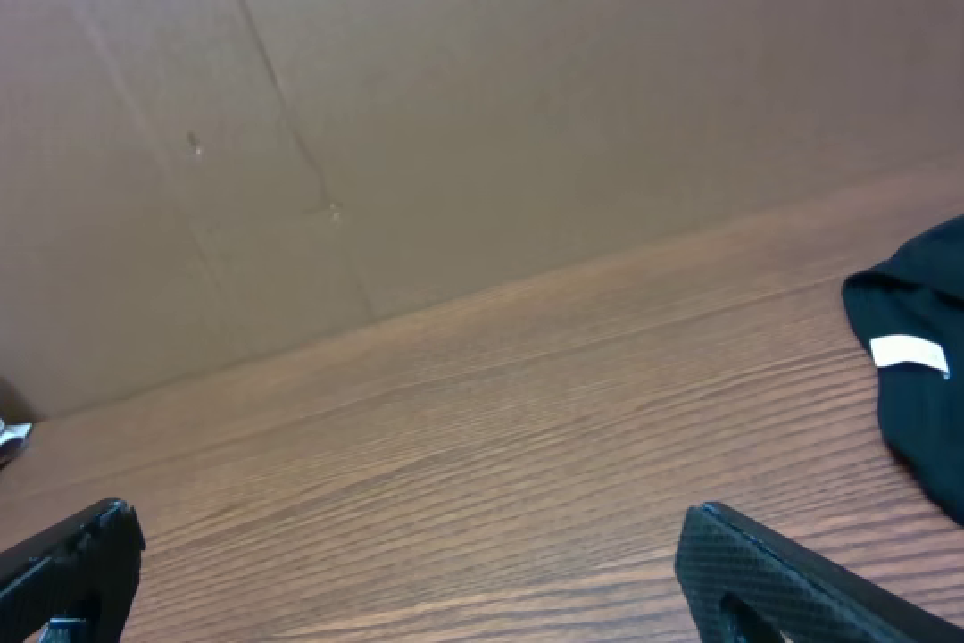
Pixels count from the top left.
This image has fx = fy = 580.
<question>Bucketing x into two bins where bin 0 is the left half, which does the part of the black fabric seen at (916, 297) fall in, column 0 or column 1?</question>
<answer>Column 1</answer>
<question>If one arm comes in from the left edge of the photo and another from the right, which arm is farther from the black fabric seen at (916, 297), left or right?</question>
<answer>Left</answer>
